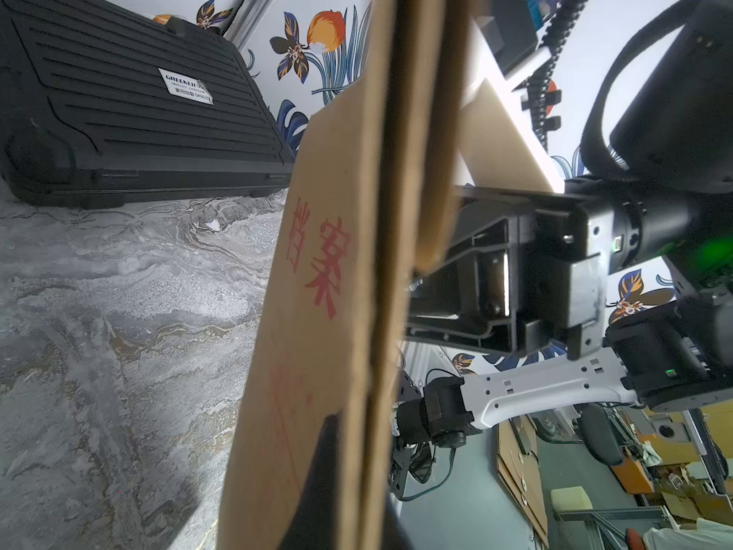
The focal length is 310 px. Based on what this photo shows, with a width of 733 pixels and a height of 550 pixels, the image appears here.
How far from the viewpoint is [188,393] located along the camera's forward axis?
32.5 cm

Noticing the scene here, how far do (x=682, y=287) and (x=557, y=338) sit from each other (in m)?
0.112

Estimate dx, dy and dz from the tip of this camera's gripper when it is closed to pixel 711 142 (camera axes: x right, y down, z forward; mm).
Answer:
(170, -105, 57)

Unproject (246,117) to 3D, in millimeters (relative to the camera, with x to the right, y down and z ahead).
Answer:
(-196, -240, 477)

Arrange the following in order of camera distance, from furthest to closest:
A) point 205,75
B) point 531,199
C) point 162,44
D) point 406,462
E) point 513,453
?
point 513,453
point 406,462
point 205,75
point 162,44
point 531,199

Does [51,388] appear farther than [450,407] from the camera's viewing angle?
No

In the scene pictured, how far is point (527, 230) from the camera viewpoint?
0.498ft

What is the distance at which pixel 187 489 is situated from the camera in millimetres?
293

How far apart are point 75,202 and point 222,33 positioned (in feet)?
1.892

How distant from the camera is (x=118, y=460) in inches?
10.30

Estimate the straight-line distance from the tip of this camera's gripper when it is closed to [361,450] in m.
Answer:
0.021

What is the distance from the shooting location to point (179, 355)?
33.2 cm

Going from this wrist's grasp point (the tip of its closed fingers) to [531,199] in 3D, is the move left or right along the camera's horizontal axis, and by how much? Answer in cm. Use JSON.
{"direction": "right", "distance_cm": 8.6}

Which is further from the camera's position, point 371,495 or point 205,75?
point 205,75

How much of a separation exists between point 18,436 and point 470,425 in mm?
485

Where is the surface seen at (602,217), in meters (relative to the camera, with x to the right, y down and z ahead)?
(0.107, -0.025, 0.146)

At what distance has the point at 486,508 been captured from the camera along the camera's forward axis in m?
0.682

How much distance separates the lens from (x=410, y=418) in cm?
52.3

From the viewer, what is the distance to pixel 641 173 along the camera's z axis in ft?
0.597

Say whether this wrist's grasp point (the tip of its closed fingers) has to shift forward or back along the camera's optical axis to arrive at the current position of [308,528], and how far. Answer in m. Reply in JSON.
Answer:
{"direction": "back", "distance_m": 0.038}

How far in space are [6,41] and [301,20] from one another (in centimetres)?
53.0

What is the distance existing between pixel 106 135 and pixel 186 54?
0.735 feet

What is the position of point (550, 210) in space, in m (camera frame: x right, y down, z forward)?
(0.086, -0.029, 0.150)

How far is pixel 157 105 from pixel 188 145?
0.180ft

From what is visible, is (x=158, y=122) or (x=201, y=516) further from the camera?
(x=158, y=122)

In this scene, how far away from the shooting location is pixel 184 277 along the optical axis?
1.219ft

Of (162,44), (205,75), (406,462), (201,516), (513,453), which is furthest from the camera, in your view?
(513,453)
